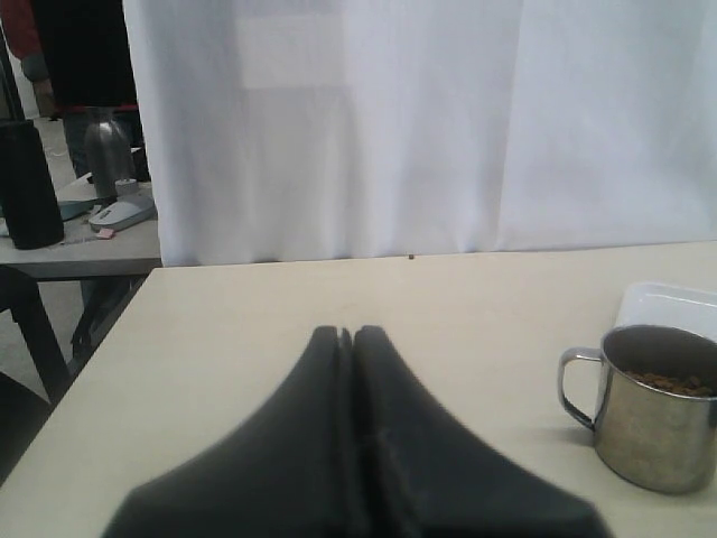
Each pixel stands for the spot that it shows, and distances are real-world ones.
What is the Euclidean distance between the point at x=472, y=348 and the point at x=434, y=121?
25.8 cm
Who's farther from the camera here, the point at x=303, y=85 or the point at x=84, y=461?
the point at x=303, y=85
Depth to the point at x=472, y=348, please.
50.1 cm
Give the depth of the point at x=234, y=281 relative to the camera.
63.7 cm
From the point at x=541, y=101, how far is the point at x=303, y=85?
26.2 cm
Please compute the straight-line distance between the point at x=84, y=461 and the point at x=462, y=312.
35.2 cm
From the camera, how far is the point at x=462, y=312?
55.9 cm
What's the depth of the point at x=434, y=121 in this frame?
61.5 cm
